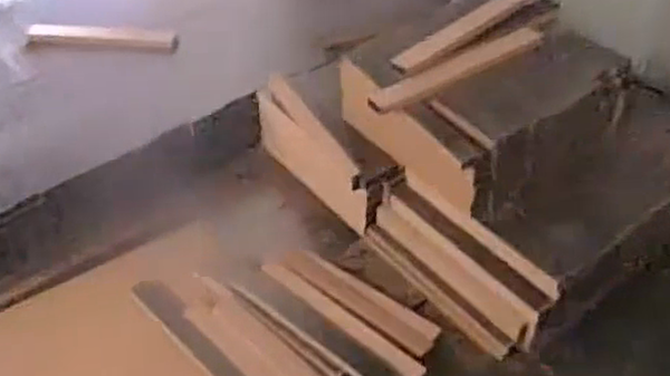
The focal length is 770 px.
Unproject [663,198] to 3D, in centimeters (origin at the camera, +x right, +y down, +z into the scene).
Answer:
(28.4, 1.0, 69.1)

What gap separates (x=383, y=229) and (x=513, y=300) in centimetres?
15.0

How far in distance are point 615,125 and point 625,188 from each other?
5.6 centimetres

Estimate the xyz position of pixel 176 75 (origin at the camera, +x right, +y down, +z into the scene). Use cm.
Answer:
(-17.0, -12.0, 81.8)

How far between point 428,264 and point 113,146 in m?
0.327

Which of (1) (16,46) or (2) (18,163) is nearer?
(2) (18,163)

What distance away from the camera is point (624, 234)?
700mm

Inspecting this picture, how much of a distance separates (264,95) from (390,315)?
279 millimetres

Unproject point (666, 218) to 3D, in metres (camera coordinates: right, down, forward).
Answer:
(0.286, 0.027, 0.689)

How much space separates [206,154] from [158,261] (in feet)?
0.395

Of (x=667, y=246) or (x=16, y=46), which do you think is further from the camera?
(x=16, y=46)

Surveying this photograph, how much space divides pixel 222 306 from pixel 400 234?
181 millimetres

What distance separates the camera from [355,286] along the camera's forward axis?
26.60 inches

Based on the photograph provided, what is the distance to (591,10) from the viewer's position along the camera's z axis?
1.033 metres

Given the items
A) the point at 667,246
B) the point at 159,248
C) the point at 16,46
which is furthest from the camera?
the point at 16,46

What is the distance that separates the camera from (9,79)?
82.6 centimetres

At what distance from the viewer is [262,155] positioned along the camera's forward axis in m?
0.825

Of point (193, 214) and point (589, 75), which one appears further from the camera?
point (193, 214)

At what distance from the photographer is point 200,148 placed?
0.778m

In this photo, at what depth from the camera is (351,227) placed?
76.4cm

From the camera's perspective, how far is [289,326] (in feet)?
2.132

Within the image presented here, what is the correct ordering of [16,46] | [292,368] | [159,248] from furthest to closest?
[16,46] → [159,248] → [292,368]

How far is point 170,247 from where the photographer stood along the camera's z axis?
766 mm
